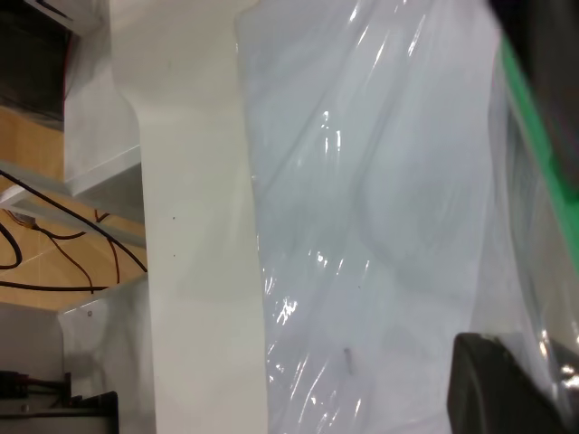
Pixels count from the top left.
**Question:** What is the depth value of the point at column 80, row 268, in millimetres?
**Answer:** 1473

**Question:** Quick one: depth of the point at column 65, row 263, in millimetres?
**Answer:** 1527

**Question:** closest to cam between the point at column 177, row 140 and the point at column 336, row 340?
**Answer:** point at column 336, row 340

**Question:** What's the z-distance of the point at column 418, row 269 from the camera, in millimetres?
**Answer:** 248

